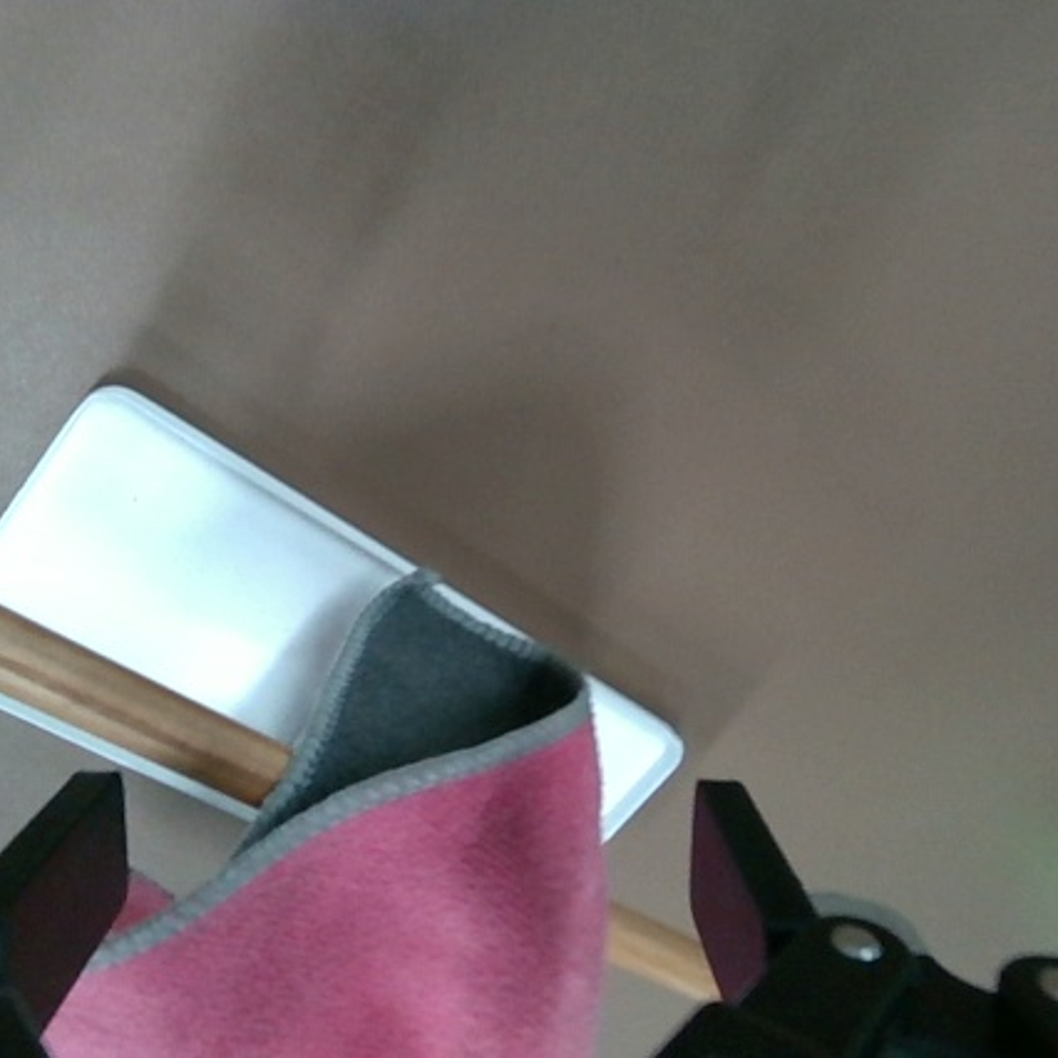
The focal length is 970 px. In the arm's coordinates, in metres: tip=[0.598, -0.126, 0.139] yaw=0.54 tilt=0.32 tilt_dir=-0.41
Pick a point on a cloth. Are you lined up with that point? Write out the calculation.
Cloth: at (406, 907)
Where the gripper would land: (348, 520)
Gap right in the image ≈ 0.000 m
Gap up in the image ≈ -0.033 m
Image right, in the arm's axes = (cos(yaw), sin(yaw)) = (cos(0.54), sin(0.54)) = (0.858, 0.514)
Image up, in the arm's axes = (-sin(yaw), cos(yaw)) = (-0.514, 0.858)
Move = gap right * image right + gap up * image up = 0.000 * (0.858, 0.514) + (-0.033) * (-0.514, 0.858) = (0.017, -0.028) m
Goal = tip + move = (0.598, -0.126) + (0.017, -0.028) = (0.615, -0.154) m
Length of the move = sqrt(0.017^2 + (-0.028)^2) = 0.033 m
Lined up (within 0.02 m)? 0.033 >= 0.02, so no
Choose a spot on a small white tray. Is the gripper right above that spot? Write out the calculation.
Small white tray: at (152, 547)
Where the gripper would land: (348, 520)
Gap right in the image ≈ -0.058 m
Gap up in the image ≈ -0.003 m
Image right, in the arm's axes = (cos(yaw), sin(yaw)) = (cos(0.54), sin(0.54)) = (0.858, 0.514)
Image up, in the arm's axes = (-sin(yaw), cos(yaw)) = (-0.514, 0.858)
Move = gap right * image right + gap up * image up = -0.058 * (0.858, 0.514) + (-0.003) * (-0.514, 0.858) = (-0.048, -0.032) m
Goal = tip + move = (0.598, -0.126) + (-0.048, -0.032) = (0.550, -0.158) m
Length of the move = sqrt((-0.048)^2 + (-0.032)^2) = 0.058 m
Lined up (within 0.02 m)? 0.058 >= 0.02, so no
